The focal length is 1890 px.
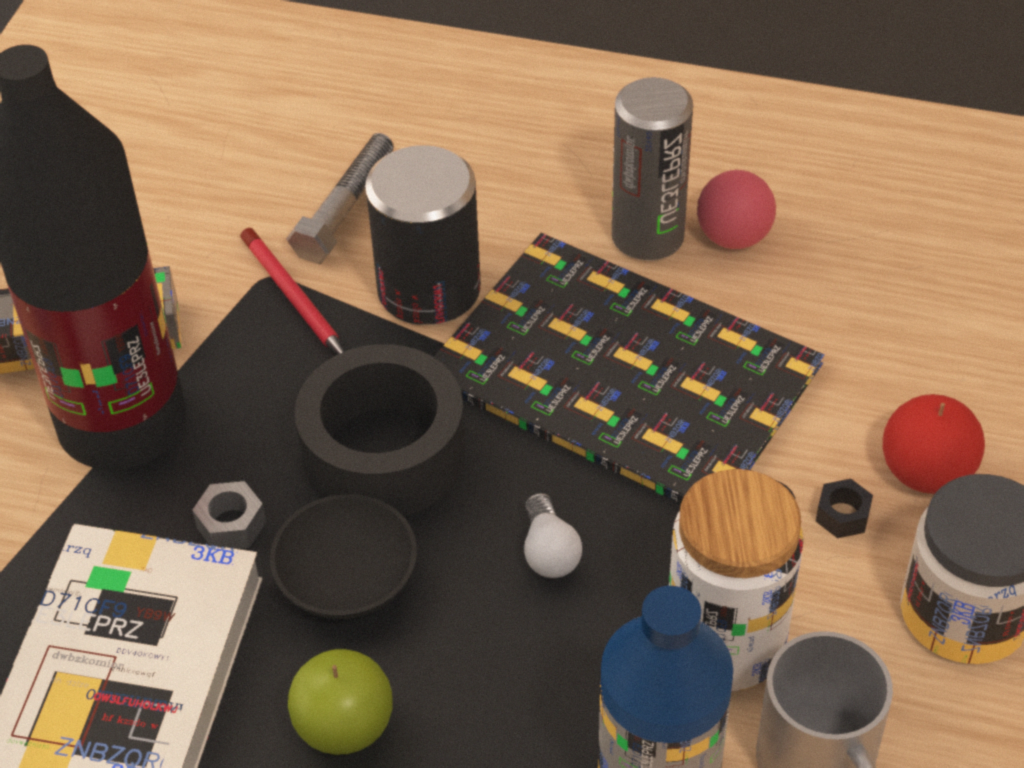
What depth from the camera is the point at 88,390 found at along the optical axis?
3.899 feet

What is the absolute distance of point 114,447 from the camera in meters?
1.233

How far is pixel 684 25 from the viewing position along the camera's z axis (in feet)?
8.461

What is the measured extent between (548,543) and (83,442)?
316 millimetres

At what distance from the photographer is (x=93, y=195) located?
3.542 feet

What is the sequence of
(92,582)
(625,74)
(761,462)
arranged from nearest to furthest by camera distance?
(92,582), (761,462), (625,74)

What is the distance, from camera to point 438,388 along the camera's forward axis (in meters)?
1.227

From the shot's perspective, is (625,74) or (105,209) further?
(625,74)

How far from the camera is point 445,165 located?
50.17 inches

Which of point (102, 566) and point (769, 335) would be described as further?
point (769, 335)

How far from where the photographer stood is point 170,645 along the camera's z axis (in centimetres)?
112.7

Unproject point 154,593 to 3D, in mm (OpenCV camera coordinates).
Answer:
(-218, 128, 1152)

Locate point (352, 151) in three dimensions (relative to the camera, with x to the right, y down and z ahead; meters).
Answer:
(-0.122, -0.178, 1.447)

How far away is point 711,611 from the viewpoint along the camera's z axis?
1066 mm

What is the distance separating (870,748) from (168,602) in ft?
1.396

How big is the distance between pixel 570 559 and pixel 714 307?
0.247 metres

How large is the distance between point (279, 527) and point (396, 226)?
21.3cm
